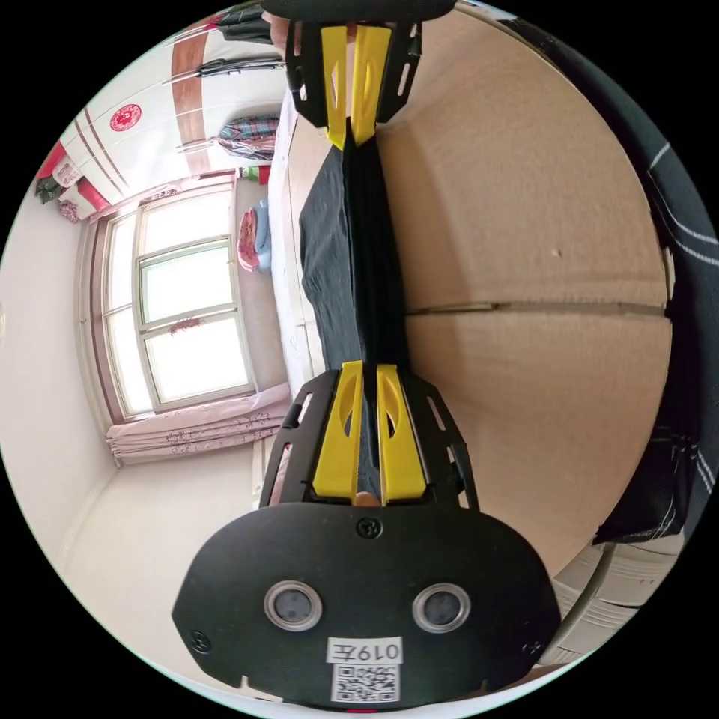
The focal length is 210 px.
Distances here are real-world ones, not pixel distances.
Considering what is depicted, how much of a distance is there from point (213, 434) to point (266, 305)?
2.334 metres

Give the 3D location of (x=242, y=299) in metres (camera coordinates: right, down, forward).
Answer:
(-1.952, -1.082, 3.048)

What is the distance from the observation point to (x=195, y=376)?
3.162 m

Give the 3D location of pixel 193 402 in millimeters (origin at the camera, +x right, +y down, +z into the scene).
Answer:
(-3089, 676, 3124)

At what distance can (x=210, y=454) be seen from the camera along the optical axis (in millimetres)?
2967

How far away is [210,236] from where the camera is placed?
8.965 ft

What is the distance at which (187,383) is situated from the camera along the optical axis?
3.112 meters

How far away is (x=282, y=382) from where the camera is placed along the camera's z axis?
11.596ft

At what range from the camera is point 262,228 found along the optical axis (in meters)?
2.274

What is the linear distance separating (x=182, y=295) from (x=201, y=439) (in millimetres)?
2535

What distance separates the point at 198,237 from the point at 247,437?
365.5 cm

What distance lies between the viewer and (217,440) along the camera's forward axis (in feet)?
9.797

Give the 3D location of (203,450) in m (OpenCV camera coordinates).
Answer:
(-2.744, 1.470, 2.877)

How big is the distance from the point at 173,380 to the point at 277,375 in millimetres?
2096

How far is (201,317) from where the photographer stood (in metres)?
3.034

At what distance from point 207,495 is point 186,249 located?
4030 mm

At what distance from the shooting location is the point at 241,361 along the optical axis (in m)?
3.457

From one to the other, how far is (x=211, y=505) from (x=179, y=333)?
289.2 centimetres
